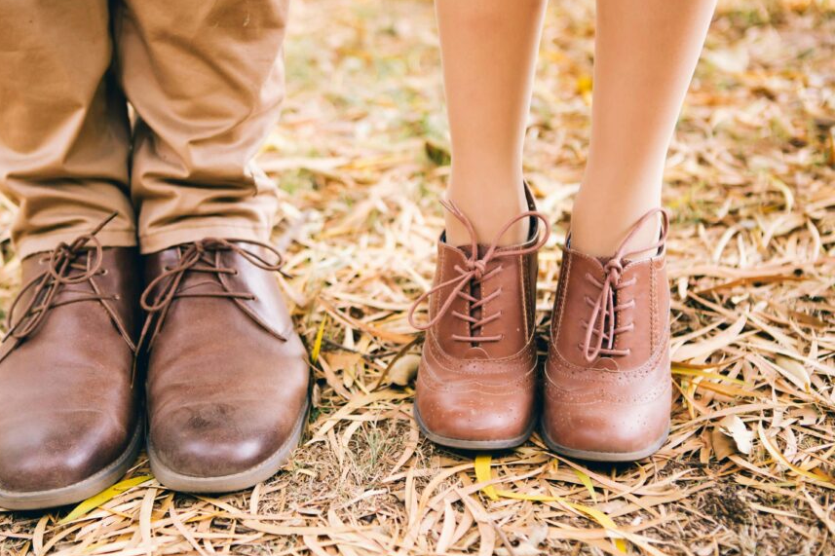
The direct distance between the yellow leaf at (573,504) and the brown leather shoe at (63,380) works out to 34.5cm.
The picture puts the brown leather shoe at (63,380) at a depth of 67.3cm.
